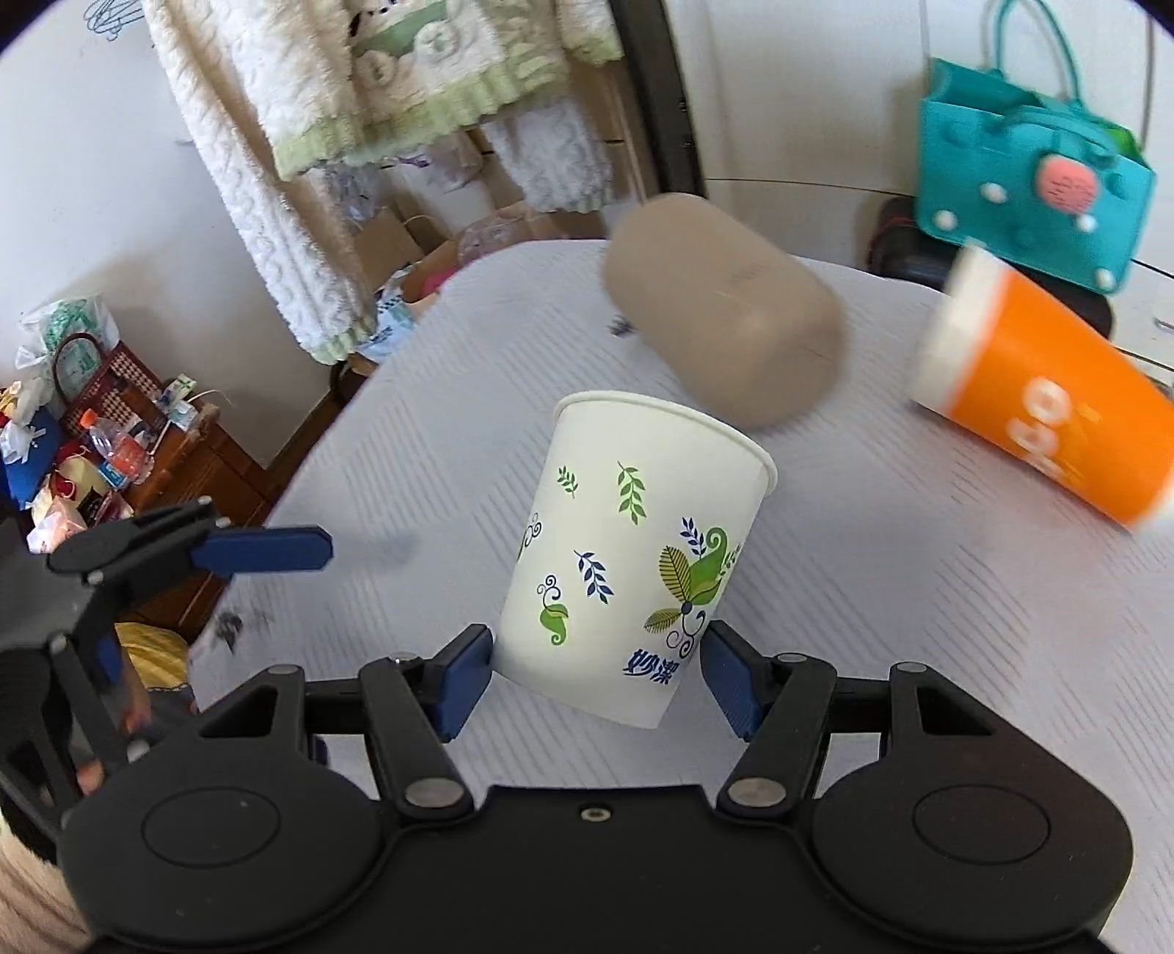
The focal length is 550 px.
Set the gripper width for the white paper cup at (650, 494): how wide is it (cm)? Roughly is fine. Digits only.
5

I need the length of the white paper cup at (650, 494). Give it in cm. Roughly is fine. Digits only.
7

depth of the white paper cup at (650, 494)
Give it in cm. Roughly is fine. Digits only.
12

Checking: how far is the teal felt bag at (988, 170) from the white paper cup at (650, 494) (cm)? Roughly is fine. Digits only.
60

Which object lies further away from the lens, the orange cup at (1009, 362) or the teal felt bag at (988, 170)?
teal felt bag

